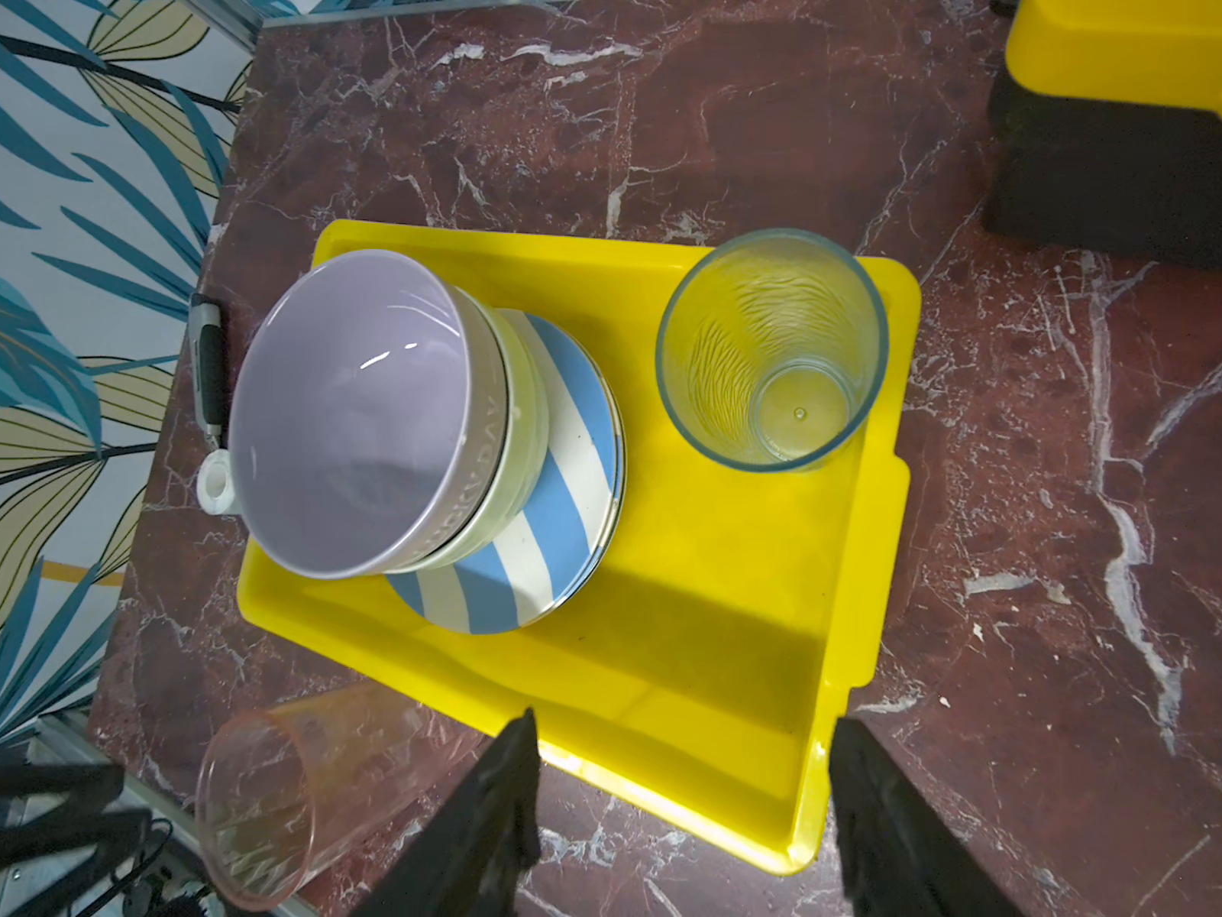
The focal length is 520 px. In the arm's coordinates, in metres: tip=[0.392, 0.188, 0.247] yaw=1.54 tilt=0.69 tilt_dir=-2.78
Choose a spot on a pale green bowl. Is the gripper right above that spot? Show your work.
Pale green bowl: pixel (518, 445)
Spot straight below the gripper: (790, 601)
Gap right in the image ≈ -0.127 m
Gap up in the image ≈ 0.080 m
Image right, in the arm's axes = (cos(yaw), sin(yaw)) = (cos(1.54), sin(1.54)) = (0.031, 1.000)
Image up, in the arm's axes = (-sin(yaw), cos(yaw)) = (-1.000, 0.031)
Move = gap right · image right + gap up · image up = -0.127 · (0.031, 1.000) + 0.080 · (-1.000, 0.031) = (-0.084, -0.125) m
Target = tip + move = (0.392, 0.188) + (-0.084, -0.125) = (0.308, 0.063) m
Length of the move = √((-0.084)² + (-0.125)²) = 0.151 m
Lined up (within 0.02 m)? 0.151 ≥ 0.02, so no
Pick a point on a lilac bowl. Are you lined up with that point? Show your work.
Lilac bowl: pixel (358, 414)
Spot straight below the gripper: (790, 601)
Gap right in the image ≈ -0.243 m
Gap up in the image ≈ 0.106 m
Image right, in the arm's axes = (cos(yaw), sin(yaw)) = (cos(1.54), sin(1.54)) = (0.031, 1.000)
Image up, in the arm's axes = (-sin(yaw), cos(yaw)) = (-1.000, 0.031)
Move = gap right · image right + gap up · image up = -0.243 · (0.031, 1.000) + 0.106 · (-1.000, 0.031) = (-0.114, -0.240) m
Target = tip + move = (0.392, 0.188) + (-0.114, -0.240) = (0.278, -0.052) m
Length of the move = √((-0.114)² + (-0.240)²) = 0.266 m
Lined up (within 0.02 m)? 0.266 ≥ 0.02, so no
